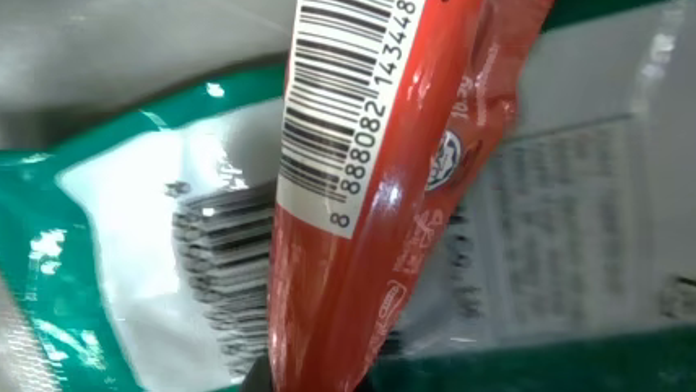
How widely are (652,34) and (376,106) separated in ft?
0.128

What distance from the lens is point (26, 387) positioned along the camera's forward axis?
0.099 m

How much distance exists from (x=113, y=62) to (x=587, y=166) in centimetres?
7.1

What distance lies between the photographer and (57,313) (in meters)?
0.088

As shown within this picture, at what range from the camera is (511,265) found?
0.271 ft

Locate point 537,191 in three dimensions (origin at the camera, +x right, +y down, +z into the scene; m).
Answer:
(0.027, -0.001, 0.079)

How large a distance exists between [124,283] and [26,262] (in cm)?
1.7

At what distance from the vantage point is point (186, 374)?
9.2 cm

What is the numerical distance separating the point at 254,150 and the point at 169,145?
0.013 m

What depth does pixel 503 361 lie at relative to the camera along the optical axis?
0.290 feet

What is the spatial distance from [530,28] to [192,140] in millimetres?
49

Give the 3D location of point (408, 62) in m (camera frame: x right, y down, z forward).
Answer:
(0.007, -0.016, 0.064)

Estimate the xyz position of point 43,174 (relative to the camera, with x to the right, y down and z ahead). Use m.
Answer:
(-0.049, -0.003, 0.080)

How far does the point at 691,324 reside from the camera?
86mm

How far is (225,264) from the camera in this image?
8.3cm

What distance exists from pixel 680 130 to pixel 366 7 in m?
0.047

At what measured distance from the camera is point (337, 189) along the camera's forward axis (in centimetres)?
6.8

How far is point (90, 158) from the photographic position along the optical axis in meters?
0.079
